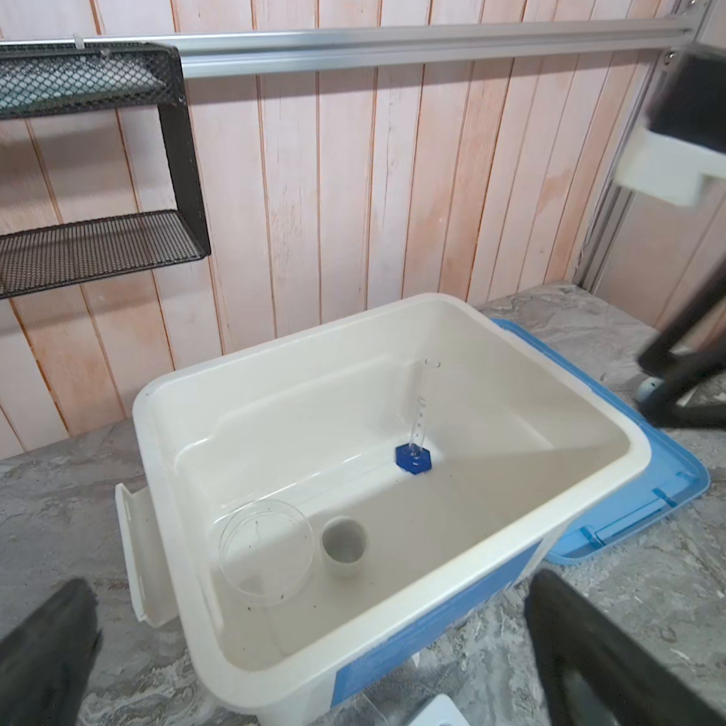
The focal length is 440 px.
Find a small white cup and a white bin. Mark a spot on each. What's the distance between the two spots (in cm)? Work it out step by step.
Small white cup: at (342, 532), depth ≈ 40.6 cm
White bin: at (285, 421), depth ≈ 43.6 cm
Gap in the image plane ≈ 10.7 cm
Depth gap = 43.6 - 40.6 = 3.0 cm
Distance = √(gap in the image plane² + depth gap²) = √(10.7² + 3.0²) = 11.1 cm
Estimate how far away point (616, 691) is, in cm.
6.6
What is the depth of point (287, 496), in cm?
47.0
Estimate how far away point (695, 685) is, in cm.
34.4
